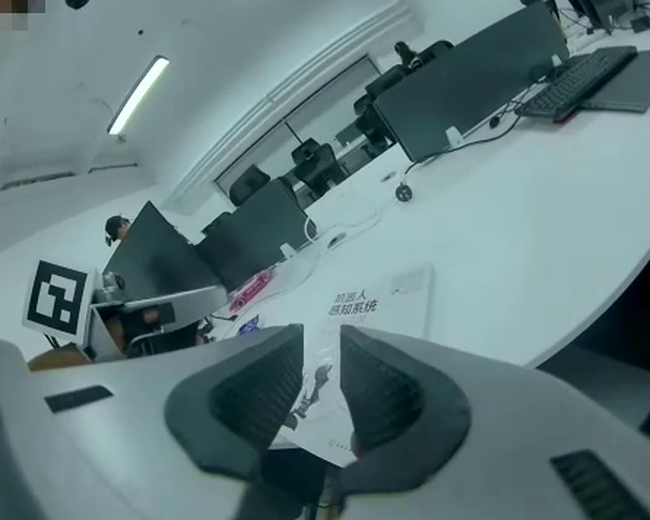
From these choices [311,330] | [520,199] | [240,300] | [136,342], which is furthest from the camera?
[240,300]

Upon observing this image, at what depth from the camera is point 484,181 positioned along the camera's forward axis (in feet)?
1.19

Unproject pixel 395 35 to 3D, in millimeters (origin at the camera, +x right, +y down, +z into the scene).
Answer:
(1148, -3392, 2278)

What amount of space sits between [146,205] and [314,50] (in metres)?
3.21

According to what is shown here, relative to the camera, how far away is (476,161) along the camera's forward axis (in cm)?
43.0

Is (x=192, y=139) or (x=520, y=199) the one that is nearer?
(x=520, y=199)

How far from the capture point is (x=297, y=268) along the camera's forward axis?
675mm

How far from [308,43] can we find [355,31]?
678 mm

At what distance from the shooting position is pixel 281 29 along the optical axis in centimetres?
202.9

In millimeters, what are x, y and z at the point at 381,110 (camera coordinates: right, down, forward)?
(166, -413, 521)

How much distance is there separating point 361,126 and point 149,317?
2969 mm

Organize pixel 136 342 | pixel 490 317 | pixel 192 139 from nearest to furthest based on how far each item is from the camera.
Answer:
pixel 136 342 → pixel 490 317 → pixel 192 139

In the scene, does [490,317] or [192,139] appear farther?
[192,139]

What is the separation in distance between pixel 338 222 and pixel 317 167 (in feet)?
5.95

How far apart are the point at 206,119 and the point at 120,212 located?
204.1 centimetres

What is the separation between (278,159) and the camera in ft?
11.66

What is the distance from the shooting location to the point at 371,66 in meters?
2.70

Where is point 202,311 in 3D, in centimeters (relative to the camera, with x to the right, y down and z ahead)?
(-11.7, 5.3, 20.0)

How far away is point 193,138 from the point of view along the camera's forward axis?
289.3cm

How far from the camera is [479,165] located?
0.41 meters

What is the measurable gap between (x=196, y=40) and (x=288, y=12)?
4.437 feet

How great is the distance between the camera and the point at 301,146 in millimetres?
2146

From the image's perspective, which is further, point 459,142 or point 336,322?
point 459,142
